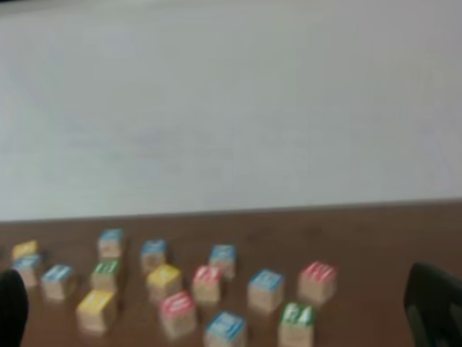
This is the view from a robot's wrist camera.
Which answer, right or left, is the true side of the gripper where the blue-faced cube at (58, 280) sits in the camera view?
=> left
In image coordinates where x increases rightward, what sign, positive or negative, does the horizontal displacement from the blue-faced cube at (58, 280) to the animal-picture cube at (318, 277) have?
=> positive
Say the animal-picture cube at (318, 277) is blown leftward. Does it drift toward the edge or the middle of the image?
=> the middle
